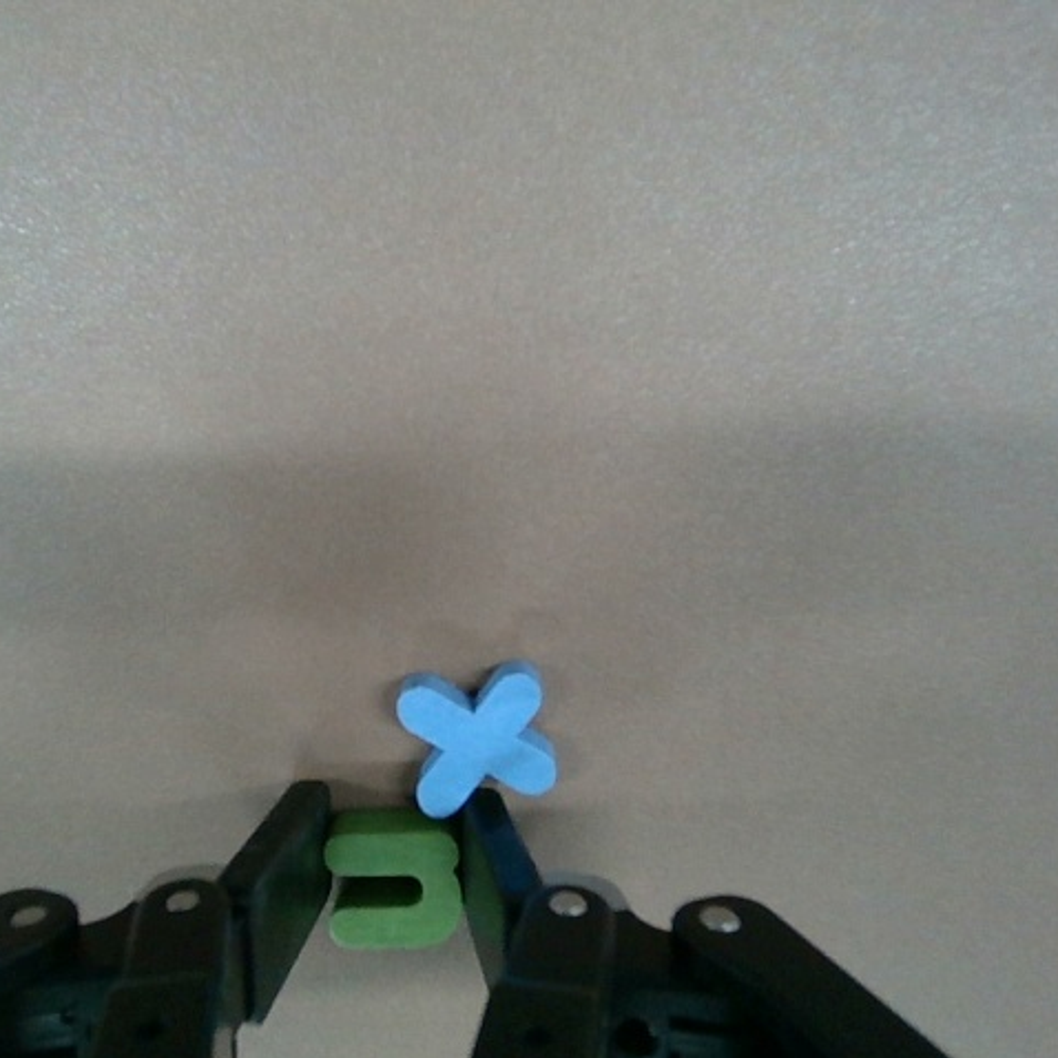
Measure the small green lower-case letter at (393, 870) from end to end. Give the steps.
Physical span ≈ 2.3 cm
Opposite edges: (389, 808), (398, 947)
Span in pixels = √((398 − 389)² + (947 − 808)²) = 139 px
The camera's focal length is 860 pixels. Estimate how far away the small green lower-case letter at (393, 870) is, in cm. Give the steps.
Distance = focal length × physical span / span in pixels = 860 × 2.3 / 139 = 14.2 cm
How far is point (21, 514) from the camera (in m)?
0.14
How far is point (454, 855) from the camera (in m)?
0.14
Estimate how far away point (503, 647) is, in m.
0.15
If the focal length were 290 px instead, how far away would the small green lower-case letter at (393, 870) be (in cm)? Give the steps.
Distance = focal length × physical span / span in pixels = 290 × 2.3 / 139 = 4.8 cm
